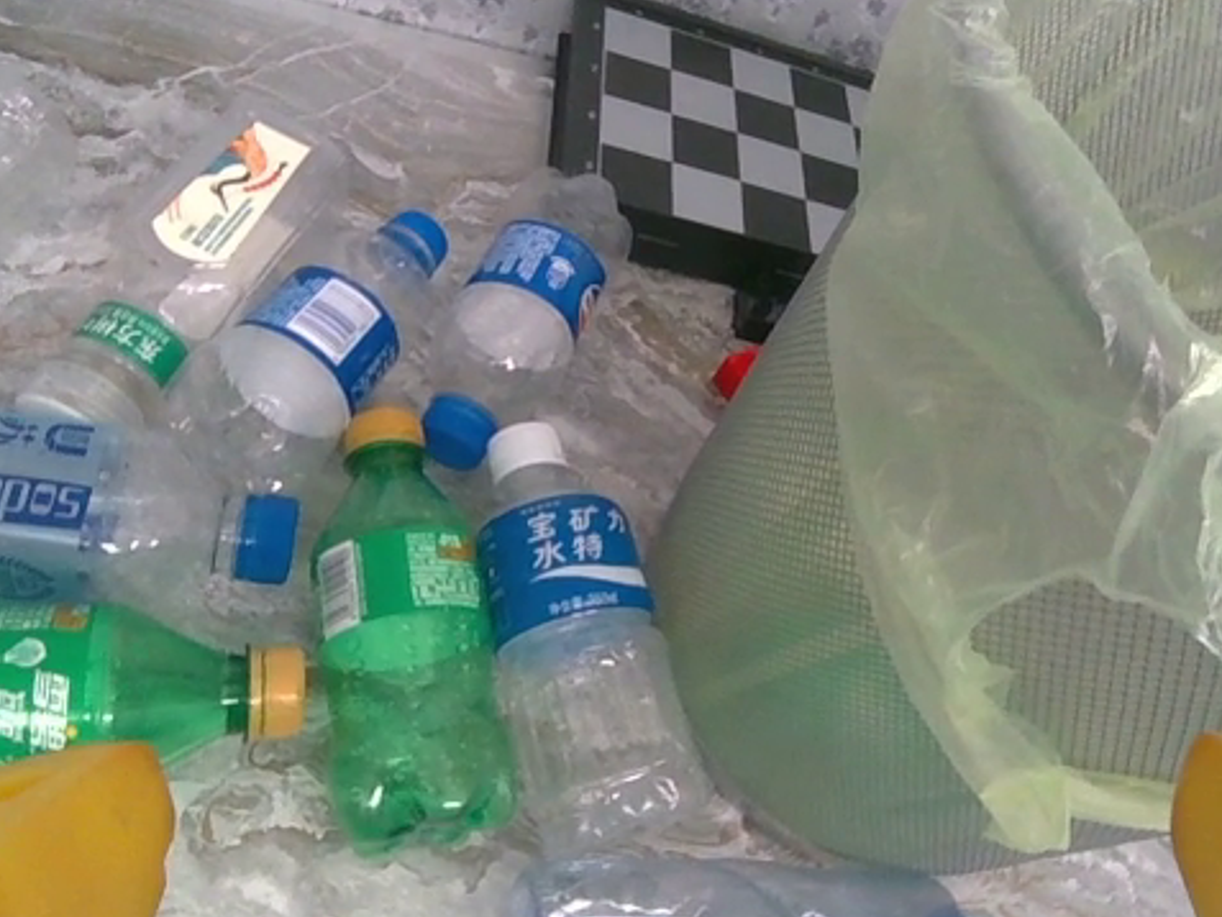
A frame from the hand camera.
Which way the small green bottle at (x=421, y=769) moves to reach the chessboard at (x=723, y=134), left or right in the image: right.
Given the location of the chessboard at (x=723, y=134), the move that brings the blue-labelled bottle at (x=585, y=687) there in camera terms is 6.3 centimetres to the right, 25.3 centimetres up and 21.7 centimetres forward.
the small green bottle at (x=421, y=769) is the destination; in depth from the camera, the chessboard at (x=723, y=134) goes closer
